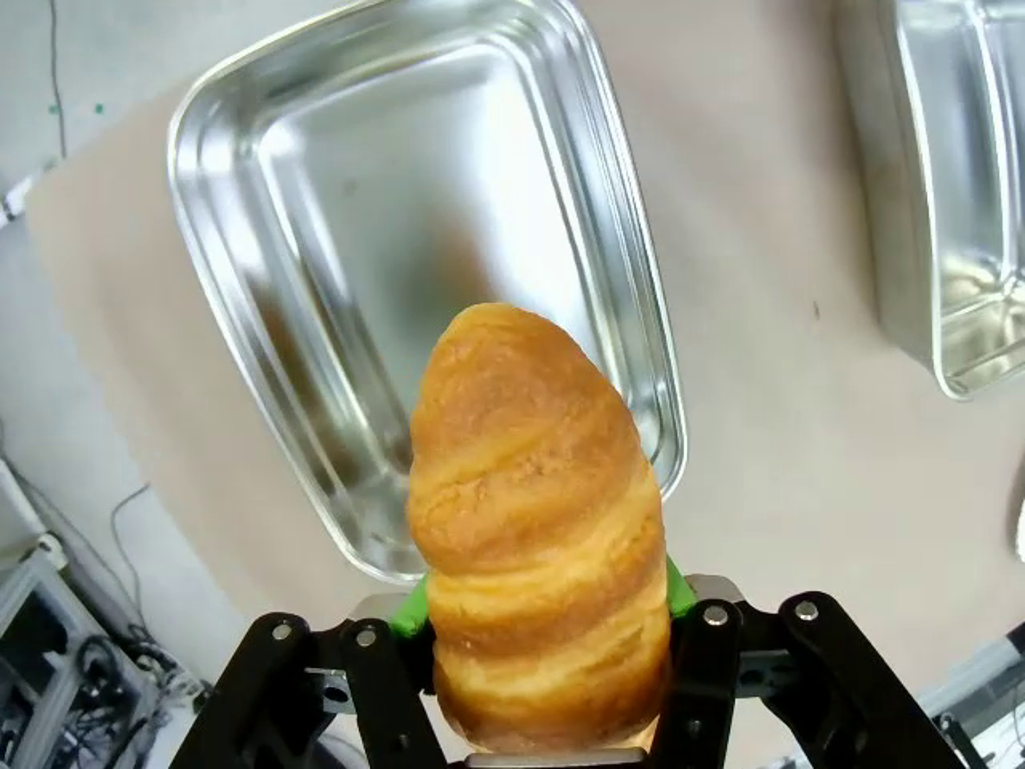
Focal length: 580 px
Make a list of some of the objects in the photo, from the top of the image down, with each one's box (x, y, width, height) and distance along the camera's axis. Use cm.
- silver metal tray: [168, 0, 517, 580], 19.6 cm
- silver metal tray: [838, 0, 187, 399], 19.0 cm

